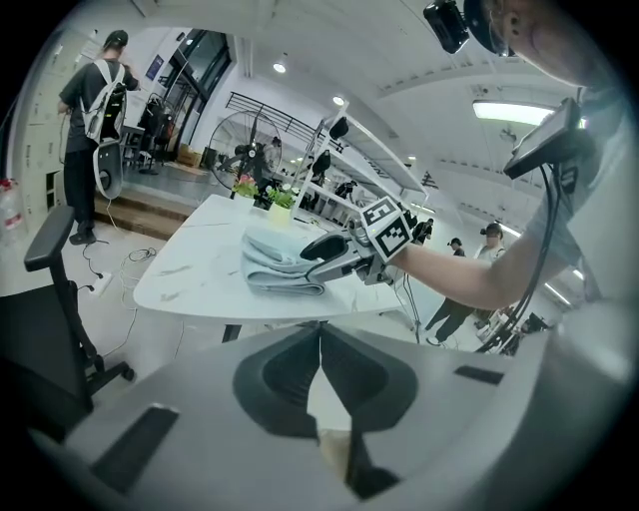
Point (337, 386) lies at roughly 3 inches from the camera.
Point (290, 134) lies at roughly 220 inches from the camera.
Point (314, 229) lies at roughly 31 inches from the camera.
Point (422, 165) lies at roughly 97 inches from the camera.
